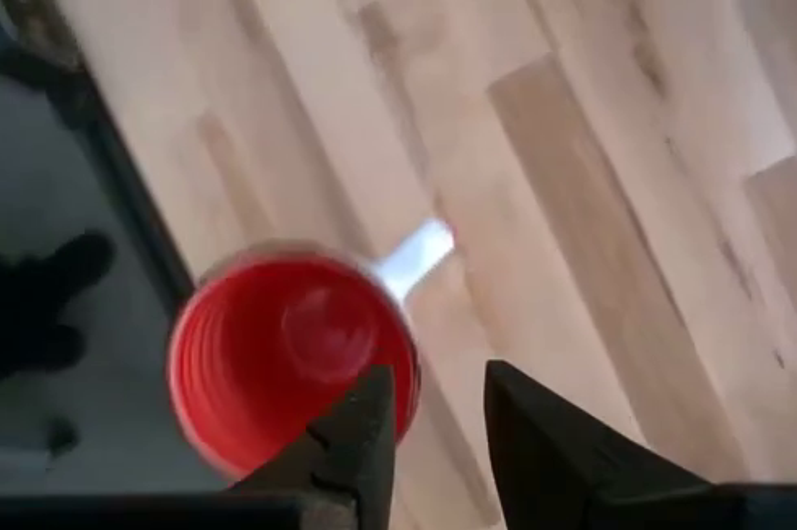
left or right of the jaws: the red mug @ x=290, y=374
Left, as far as I can tell.

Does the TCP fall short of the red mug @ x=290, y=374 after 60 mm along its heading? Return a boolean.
True

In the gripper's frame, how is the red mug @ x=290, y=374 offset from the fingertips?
The gripper should go 62 mm left, 75 mm down and 139 mm forward.

